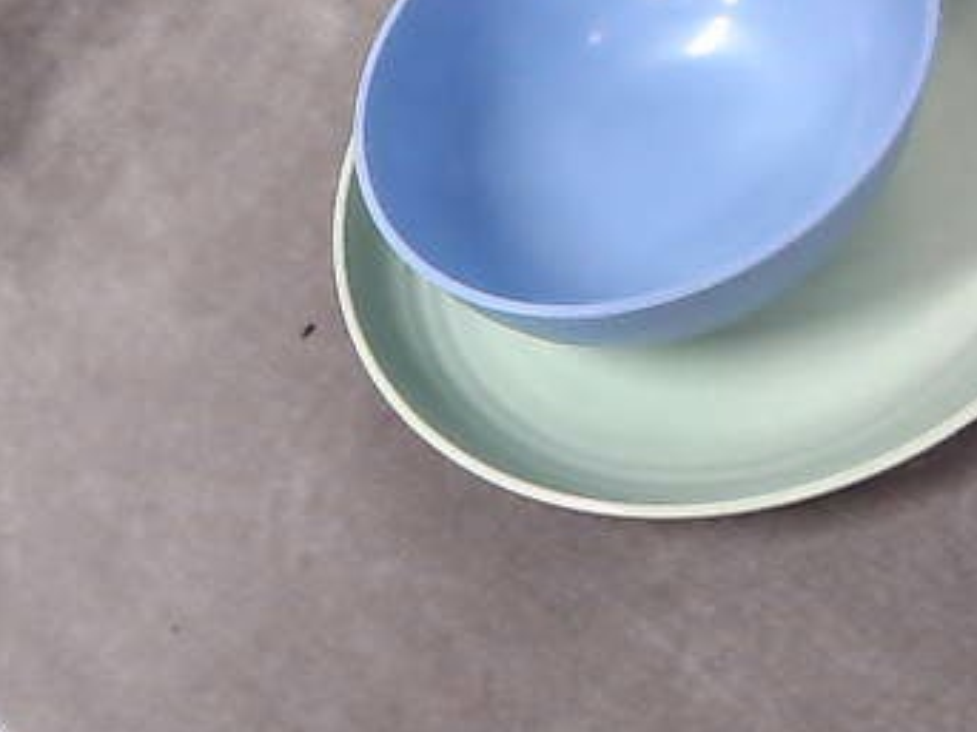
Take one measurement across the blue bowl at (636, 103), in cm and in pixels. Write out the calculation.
Physical size ≈ 12.8 cm
Edge pixels: (360, 98), (915, 98)
Size in the image = 915 - 360 = 555 px
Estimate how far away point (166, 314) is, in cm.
40.9
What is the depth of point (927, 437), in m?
0.277
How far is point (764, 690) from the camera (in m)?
0.294
